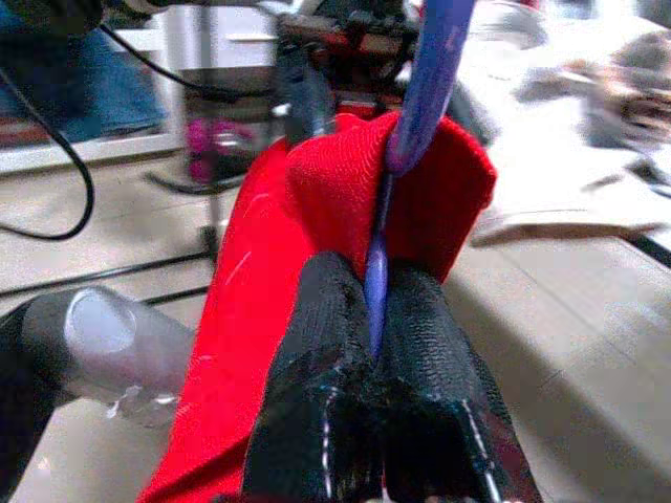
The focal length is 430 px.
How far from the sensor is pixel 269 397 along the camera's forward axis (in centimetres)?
6.0

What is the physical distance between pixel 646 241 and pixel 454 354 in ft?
1.462

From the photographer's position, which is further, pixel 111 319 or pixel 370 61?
pixel 111 319

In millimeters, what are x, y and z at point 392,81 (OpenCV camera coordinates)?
(27, -79, 199)

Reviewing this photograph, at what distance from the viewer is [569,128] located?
1.549 feet

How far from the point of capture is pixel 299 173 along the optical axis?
0.329 feet

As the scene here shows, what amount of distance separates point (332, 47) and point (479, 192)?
5.22 inches

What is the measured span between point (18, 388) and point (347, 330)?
1.202 ft

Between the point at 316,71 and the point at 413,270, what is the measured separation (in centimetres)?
13.0

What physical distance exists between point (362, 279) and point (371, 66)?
0.474ft

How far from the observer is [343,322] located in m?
0.063

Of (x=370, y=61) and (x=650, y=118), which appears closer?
(x=370, y=61)

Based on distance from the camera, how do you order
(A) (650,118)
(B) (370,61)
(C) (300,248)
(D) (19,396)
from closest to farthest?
(C) (300,248)
(B) (370,61)
(D) (19,396)
(A) (650,118)

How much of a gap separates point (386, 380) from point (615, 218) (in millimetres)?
405

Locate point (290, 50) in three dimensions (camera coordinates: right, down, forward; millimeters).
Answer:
(-20, -86, 183)

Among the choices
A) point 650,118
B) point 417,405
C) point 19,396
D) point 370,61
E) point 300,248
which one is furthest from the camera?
point 650,118

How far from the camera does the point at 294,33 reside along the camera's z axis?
0.592 ft

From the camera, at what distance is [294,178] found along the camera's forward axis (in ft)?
0.356

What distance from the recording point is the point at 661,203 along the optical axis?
0.401 meters

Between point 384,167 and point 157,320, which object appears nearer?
point 384,167

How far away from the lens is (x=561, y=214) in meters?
0.380

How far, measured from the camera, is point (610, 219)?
0.375m

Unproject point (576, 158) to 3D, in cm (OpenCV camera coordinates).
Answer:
(24.6, -9.1, 42.7)
